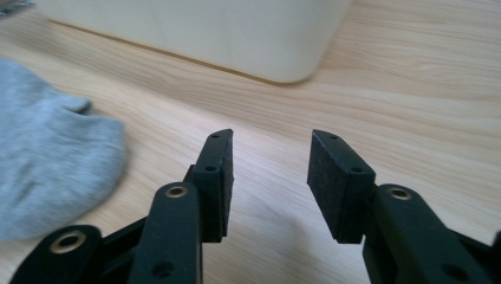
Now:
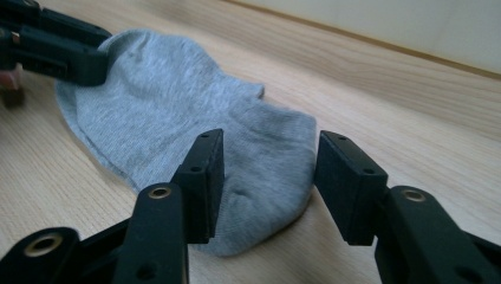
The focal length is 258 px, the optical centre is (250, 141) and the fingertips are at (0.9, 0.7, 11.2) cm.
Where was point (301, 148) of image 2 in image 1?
[104, 145]
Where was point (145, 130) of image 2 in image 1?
out of view
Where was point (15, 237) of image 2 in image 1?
out of view
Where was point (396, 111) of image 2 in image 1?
[203, 115]
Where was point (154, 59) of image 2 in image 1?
out of view
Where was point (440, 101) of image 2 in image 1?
[236, 104]
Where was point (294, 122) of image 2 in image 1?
[97, 125]
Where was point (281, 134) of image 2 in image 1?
[88, 136]
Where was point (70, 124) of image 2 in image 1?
out of view
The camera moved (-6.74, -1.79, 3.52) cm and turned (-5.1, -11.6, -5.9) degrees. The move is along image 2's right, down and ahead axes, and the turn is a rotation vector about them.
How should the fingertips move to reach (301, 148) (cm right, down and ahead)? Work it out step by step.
In image 1: (104, 145)
Lens distortion: small
With the camera's turn undone = (104, 145) rotated by (5.1, 11.6, 5.9) degrees = (168, 111)
Disparity in x = 168 - 301 = -133 px
Pixels from centre = 168 - 250 = -82 px
Depth = (focal length * move right - pixels from centre * move ahead) / disparity = (258 * (-6.74) - (-82) * 3.52) / (-133) = (-1738.92 - (-288.64)) / (-133) = -1450.28 / (-133) = 10.9 cm
Right of the camera = (x - centre x) * depth / focal length = (301 - 250) * 10.9 / 258 = 2.2 cm
Down from the camera = (y - centre y) * depth / focal length = (148 - 141) * 10.9 / 258 = 0.3 cm
From the fingertips = (right, down, depth) - fingertips = (2.2, 0.3, 10.9) - (0.9, 0.7, 11.2) = (1.3, -0.4, -0.3) cm
Between the fingers? yes
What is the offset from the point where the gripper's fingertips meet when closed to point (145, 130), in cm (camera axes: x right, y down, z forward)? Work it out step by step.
In image 1: out of view, so can't triangulate
Depth ~ 12.7 cm
Right of the camera = (x - centre x) * depth / focal length = (145 - 250) * 12.7 / 258 = -5.2 cm
Down from the camera = (y - centre y) * depth / focal length = (130 - 141) * 12.7 / 258 = -0.5 cm
From the fingertips = (right, down, depth) - fingertips = (-5.2, -0.5, 12.7) - (0.9, 0.7, 11.2) = (-6.1, -1.2, 1.5) cm
Between the fingers? no
